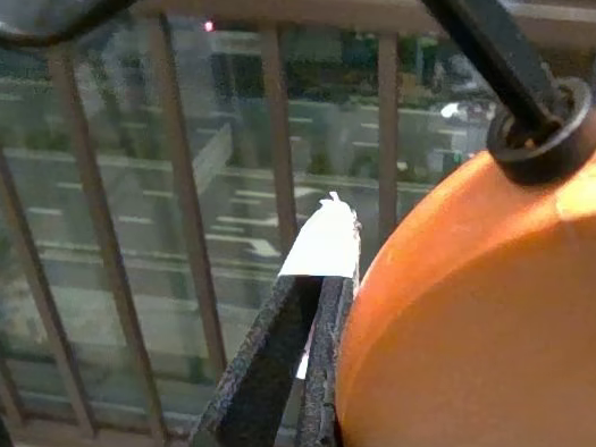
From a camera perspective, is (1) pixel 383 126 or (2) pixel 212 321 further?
(2) pixel 212 321

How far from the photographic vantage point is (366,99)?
838mm

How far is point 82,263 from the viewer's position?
1131 millimetres

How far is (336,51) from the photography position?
2.670ft

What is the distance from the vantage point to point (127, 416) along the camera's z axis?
4.357ft

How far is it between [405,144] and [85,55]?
0.382m

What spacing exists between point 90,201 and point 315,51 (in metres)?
0.401

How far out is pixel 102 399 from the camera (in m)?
1.320

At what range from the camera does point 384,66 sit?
0.799m

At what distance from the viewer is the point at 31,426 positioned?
53.83 inches

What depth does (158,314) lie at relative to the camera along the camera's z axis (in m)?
1.157

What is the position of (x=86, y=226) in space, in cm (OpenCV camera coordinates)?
(-28.2, 0.5, 108.1)

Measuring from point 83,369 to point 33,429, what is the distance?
0.182m

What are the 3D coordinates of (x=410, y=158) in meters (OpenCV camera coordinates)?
(0.135, -0.078, 0.866)

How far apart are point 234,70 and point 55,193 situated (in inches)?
13.49

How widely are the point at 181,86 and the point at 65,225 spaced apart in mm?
310

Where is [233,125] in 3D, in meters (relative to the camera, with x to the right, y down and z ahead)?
(-0.072, -0.118, 0.916)

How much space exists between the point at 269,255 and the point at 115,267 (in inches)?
9.10

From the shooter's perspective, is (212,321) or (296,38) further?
(212,321)

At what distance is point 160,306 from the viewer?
1.145 m
